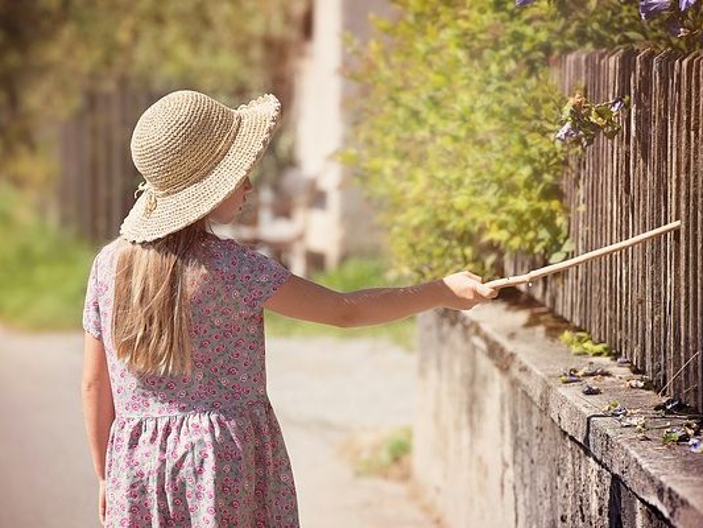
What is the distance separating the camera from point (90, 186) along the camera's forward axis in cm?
2576

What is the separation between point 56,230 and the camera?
26151mm

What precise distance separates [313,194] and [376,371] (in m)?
7.30

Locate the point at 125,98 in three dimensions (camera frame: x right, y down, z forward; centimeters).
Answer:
(-238, -174, 2528)

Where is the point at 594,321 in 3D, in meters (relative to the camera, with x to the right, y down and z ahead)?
(0.69, 0.16, 6.87)

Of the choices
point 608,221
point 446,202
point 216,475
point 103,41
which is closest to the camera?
point 216,475

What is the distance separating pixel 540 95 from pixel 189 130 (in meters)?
2.05

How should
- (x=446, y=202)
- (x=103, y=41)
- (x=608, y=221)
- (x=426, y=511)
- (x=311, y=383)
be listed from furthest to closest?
(x=103, y=41), (x=311, y=383), (x=426, y=511), (x=446, y=202), (x=608, y=221)

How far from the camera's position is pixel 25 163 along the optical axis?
104ft

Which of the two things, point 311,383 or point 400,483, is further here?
point 311,383

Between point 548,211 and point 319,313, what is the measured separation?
85.4 inches

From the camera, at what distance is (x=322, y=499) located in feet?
34.0

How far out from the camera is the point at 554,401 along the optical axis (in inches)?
240

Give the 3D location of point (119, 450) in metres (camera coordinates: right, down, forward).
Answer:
(-0.54, 0.43, 5.55)

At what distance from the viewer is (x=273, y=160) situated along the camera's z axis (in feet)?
79.2

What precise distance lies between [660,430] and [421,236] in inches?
165

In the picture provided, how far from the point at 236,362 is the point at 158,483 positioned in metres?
0.33

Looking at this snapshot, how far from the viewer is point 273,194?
2465cm

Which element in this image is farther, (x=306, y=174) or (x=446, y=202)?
(x=306, y=174)

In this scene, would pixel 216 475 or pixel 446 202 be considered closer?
pixel 216 475

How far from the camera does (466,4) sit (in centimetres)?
863

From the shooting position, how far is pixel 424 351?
1063cm

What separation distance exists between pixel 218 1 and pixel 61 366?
12.7 metres
